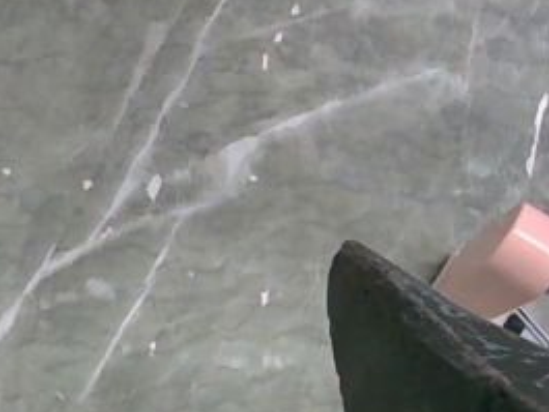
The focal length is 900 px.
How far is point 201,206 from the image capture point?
262 mm

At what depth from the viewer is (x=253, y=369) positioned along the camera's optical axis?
272 millimetres

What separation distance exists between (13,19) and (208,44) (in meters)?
0.059

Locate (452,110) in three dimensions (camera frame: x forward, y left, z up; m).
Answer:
(0.308, -0.058, 0.032)

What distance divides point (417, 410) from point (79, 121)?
159 mm

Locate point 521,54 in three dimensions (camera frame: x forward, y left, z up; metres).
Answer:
(0.323, -0.084, 0.053)

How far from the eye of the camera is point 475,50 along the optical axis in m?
0.313

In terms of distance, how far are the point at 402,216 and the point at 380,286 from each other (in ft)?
0.584

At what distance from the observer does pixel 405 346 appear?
111 mm

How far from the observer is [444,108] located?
1.005 ft

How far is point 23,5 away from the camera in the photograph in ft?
0.761

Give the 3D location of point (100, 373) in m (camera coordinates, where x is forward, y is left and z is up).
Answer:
(0.247, 0.049, -0.046)

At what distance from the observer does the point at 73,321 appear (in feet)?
0.796

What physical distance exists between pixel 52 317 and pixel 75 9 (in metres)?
0.085

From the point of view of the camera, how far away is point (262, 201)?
0.272m

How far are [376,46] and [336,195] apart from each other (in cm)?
5.0

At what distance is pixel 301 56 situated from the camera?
0.277 metres

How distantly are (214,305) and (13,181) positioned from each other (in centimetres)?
7.0
